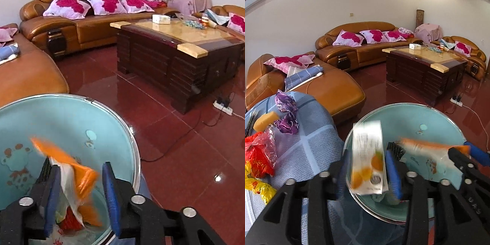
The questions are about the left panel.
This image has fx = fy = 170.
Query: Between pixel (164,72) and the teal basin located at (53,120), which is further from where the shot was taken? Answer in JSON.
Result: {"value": "pixel (164,72)"}
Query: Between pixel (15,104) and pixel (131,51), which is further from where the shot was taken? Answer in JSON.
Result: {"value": "pixel (131,51)"}
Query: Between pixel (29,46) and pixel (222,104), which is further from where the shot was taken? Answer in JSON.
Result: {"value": "pixel (222,104)"}
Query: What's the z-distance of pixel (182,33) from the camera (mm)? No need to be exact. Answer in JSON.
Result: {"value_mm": 1102}
